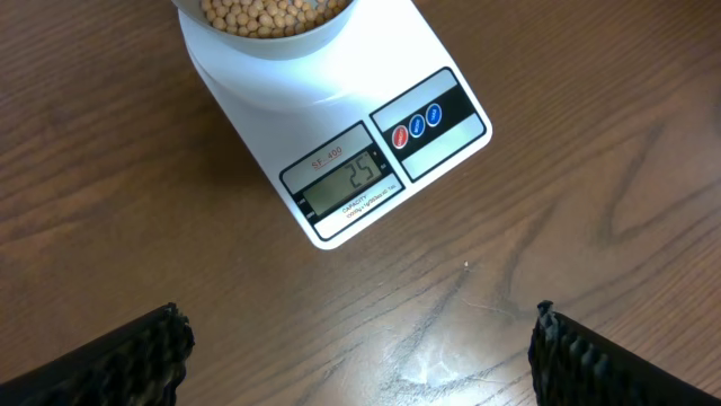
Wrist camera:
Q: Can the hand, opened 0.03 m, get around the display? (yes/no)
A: Yes
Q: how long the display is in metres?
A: 0.052 m
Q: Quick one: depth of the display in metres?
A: 0.248 m
